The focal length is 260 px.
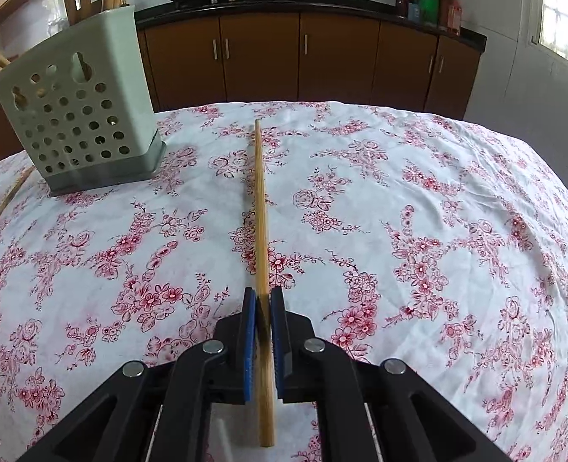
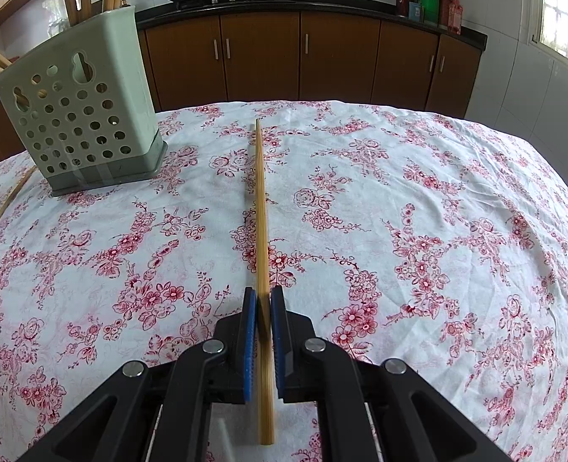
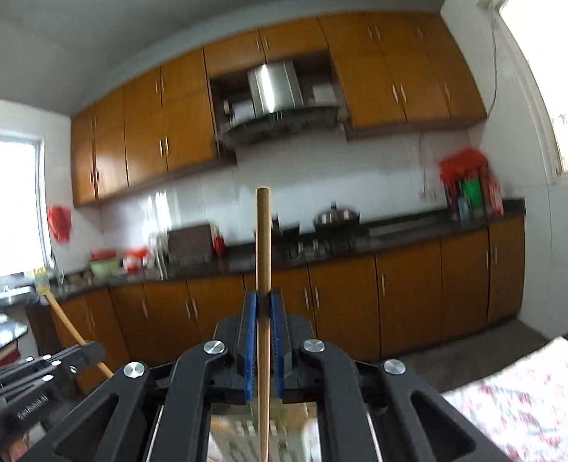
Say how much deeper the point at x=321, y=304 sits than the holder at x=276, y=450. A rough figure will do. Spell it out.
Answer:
one thousand one hundred thirty-six millimetres
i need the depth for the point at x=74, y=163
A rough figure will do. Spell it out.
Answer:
one thousand seven hundred ninety-six millimetres
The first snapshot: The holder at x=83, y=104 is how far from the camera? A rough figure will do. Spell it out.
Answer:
one hundred twenty-six millimetres
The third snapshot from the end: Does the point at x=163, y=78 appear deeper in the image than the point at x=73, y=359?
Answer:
yes
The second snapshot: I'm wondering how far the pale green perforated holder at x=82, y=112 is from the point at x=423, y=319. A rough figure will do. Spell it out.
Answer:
two hundred fifty-seven millimetres
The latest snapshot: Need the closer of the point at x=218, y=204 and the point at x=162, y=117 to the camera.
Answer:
the point at x=162, y=117
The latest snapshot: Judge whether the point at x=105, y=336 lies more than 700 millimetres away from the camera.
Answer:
yes
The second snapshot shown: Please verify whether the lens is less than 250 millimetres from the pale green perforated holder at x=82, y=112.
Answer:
yes
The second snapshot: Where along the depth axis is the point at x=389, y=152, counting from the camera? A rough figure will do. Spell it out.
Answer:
two hundred twenty-four millimetres
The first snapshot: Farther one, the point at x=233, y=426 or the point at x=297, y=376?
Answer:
the point at x=233, y=426
